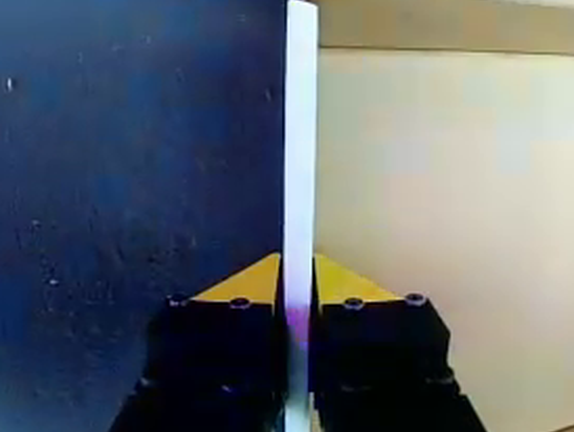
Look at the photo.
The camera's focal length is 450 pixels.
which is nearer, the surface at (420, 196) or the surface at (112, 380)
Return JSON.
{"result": "surface at (420, 196)"}
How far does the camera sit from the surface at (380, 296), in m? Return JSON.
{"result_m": 0.09}
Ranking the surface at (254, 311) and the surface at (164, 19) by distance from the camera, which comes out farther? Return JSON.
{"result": "surface at (164, 19)"}
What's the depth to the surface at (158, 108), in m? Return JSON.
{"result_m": 0.12}
